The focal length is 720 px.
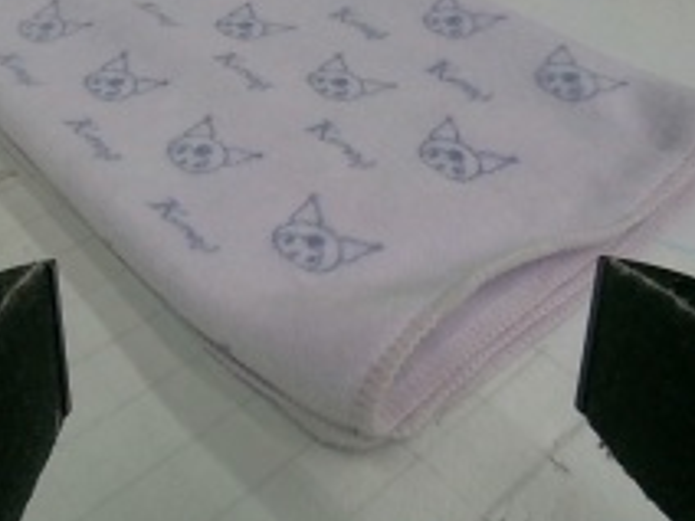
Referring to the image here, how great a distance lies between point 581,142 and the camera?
24.6cm

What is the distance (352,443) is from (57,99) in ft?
0.516

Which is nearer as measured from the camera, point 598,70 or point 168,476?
point 168,476

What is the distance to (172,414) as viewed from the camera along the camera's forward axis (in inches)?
6.81

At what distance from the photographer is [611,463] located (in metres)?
0.176

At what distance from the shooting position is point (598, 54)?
0.271 meters

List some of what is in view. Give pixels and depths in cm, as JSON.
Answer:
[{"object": "towel", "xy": [293, 96], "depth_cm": 25.0}]

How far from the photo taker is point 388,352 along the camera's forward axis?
15.6 cm

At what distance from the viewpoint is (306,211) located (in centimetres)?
21.2

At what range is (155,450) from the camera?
16.6 centimetres

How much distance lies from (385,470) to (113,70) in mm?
174

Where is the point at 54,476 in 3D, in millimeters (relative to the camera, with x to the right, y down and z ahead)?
(-69, 51, 159)

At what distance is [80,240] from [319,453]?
3.96 inches

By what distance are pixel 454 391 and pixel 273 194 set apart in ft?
0.258

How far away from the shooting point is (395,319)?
162 mm

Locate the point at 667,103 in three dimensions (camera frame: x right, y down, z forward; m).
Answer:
(0.102, -0.051, 0.248)

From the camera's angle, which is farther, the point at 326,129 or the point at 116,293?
the point at 326,129

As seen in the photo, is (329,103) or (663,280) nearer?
(663,280)
